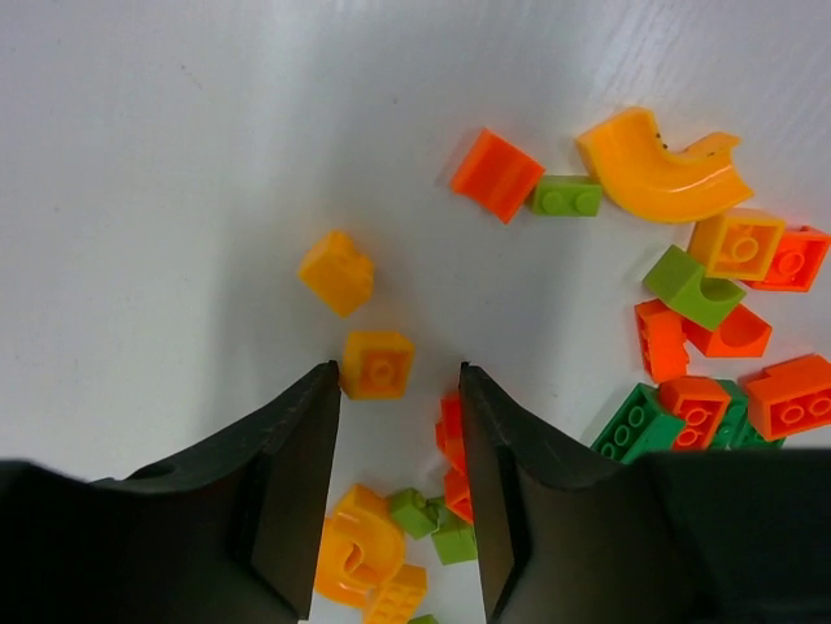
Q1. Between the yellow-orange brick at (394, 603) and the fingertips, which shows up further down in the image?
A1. the yellow-orange brick at (394, 603)

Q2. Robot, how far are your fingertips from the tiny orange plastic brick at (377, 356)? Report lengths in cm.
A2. approx. 1.8 cm

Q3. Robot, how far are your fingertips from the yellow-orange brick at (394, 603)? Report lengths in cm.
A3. approx. 10.2 cm

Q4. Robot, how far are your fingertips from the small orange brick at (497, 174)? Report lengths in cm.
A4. approx. 6.4 cm

